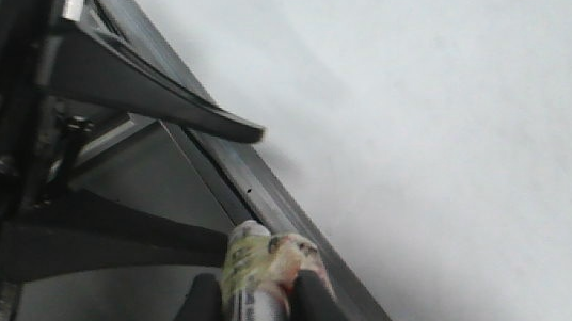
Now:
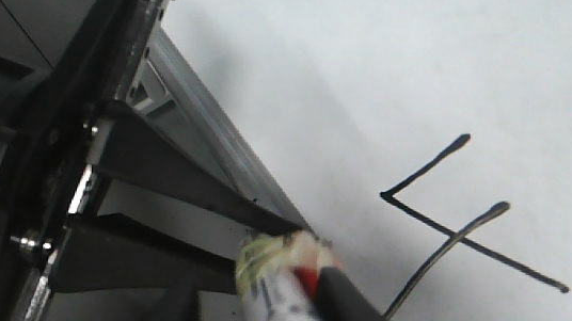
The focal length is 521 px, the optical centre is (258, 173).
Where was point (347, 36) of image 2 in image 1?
[346, 19]
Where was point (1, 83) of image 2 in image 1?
moved
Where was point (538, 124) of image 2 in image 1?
[541, 93]
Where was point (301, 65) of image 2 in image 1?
[300, 50]
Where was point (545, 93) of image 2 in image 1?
[548, 61]
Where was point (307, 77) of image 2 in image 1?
[306, 62]
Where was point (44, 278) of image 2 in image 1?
moved
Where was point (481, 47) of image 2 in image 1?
[482, 20]
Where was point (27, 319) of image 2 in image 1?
moved
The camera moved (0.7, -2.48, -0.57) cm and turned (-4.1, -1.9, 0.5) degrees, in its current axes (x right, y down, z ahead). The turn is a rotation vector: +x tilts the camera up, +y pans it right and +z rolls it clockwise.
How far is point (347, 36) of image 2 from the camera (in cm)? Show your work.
Match in image 1: (346, 19)
Lens distortion: small
Without the rotation = (346, 19) rotated by (4.1, 1.9, -0.5) degrees = (365, -24)
Shift in y = -24 - 36 = -60 px
Pixels from centre = -24 - 173 = -197 px
Depth = (focal length * move down - pixels from centre * move ahead) / shift = (521 * (-2.48) - (-197) * (-0.57)) / (-60) = (-1292.08 - 112.29) / (-60) = -1404.37 / (-60) = 23.4 cm
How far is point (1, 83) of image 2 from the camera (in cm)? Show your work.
Match in image 1: it moved, so can't triangulate
Depth ≈ 16.4 cm
